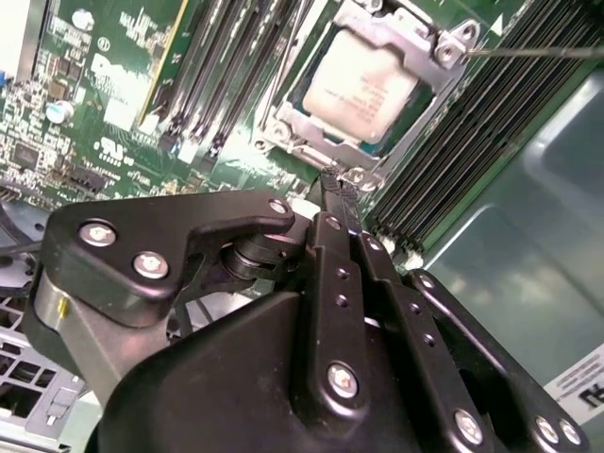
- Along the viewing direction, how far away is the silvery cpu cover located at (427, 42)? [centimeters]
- 16.1 centimeters.
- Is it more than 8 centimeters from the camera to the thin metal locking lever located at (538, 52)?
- Yes.
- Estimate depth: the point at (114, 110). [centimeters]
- 18.2 centimeters.
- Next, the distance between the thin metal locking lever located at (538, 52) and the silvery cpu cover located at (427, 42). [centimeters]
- 4.6 centimeters.
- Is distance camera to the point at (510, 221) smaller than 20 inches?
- Yes.
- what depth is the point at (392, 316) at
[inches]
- 3.6 inches.
